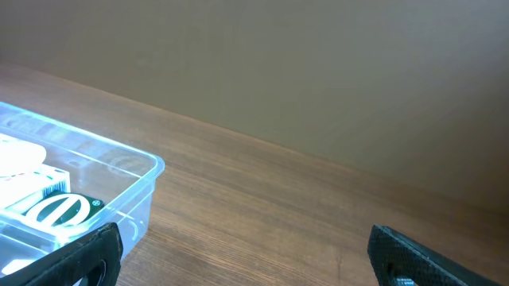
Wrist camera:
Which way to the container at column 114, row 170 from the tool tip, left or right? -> Left!
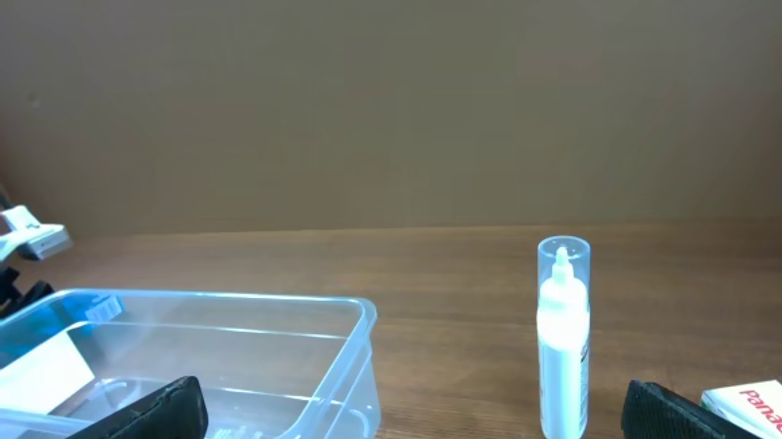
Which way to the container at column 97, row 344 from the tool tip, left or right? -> Left!
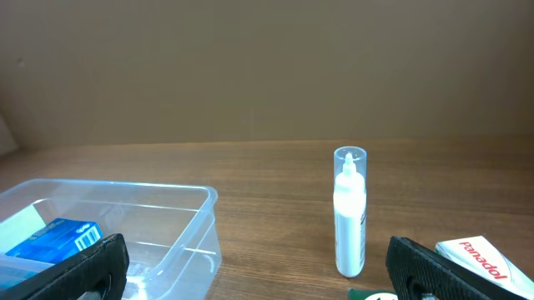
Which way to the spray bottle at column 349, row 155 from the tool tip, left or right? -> Right!
